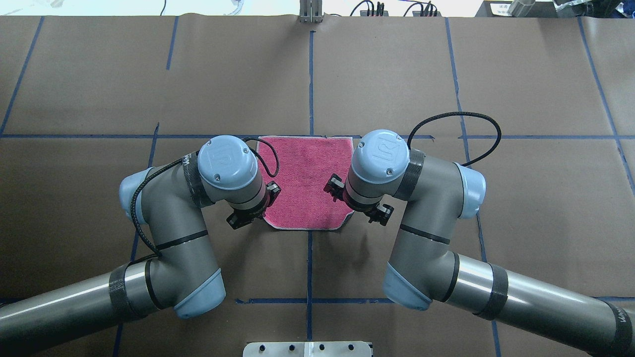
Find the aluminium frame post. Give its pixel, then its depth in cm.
(310, 11), 99.1 cm
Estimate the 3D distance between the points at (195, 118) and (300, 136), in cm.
28.2
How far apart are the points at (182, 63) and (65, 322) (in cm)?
73.0
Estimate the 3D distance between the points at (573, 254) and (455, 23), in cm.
70.2
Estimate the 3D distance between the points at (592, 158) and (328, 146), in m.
0.674
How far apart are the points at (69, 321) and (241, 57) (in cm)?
75.6
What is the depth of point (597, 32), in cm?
102.6
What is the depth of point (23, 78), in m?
0.944
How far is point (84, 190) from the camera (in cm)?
83.5
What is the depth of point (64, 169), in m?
0.857
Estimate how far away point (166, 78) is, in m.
0.950
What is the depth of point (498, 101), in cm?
93.9
